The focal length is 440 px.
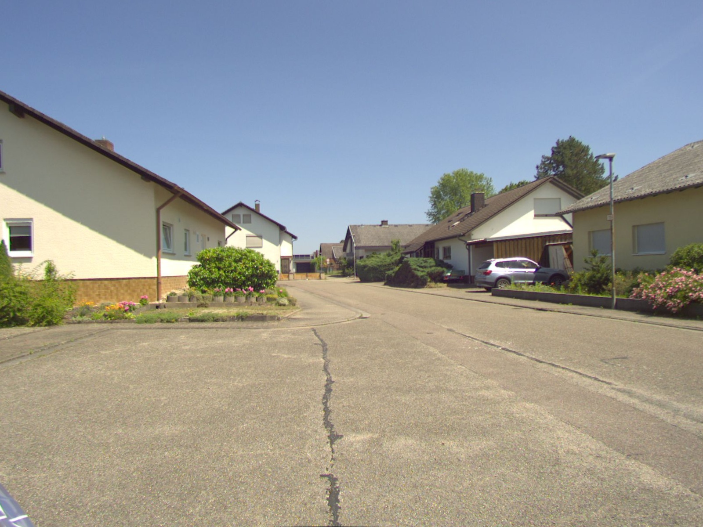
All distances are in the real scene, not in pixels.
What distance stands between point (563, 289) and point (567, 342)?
13.0 metres

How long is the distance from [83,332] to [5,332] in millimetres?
1887

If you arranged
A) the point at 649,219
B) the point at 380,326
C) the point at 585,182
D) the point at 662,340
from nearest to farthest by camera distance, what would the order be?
the point at 662,340
the point at 380,326
the point at 649,219
the point at 585,182

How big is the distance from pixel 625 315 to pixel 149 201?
49.8 ft

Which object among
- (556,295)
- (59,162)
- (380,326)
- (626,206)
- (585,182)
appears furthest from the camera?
(585,182)

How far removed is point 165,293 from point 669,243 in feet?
63.1

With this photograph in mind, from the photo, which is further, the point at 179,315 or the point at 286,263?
the point at 286,263

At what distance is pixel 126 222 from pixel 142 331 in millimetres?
5674

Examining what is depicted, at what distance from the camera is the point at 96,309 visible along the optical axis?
14.0 m

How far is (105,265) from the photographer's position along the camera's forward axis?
14.8 m

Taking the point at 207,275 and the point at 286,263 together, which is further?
the point at 286,263

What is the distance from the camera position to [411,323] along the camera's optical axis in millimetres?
11871

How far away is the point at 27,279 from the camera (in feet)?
38.6

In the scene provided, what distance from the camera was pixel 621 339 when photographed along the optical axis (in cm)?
868

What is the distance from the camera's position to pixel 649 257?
18384 mm

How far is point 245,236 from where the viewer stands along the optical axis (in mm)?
53661

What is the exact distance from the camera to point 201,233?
22.0 m

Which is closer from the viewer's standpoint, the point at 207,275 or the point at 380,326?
the point at 380,326

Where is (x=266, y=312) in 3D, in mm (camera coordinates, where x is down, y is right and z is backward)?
(1562, -2773, -14218)

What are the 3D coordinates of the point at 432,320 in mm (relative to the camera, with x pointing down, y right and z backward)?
(1551, 2226, -12317)

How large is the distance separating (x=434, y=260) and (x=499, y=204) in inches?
227

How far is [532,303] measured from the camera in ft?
55.3

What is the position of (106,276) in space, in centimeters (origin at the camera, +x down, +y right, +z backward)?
(45, -846, -1475)
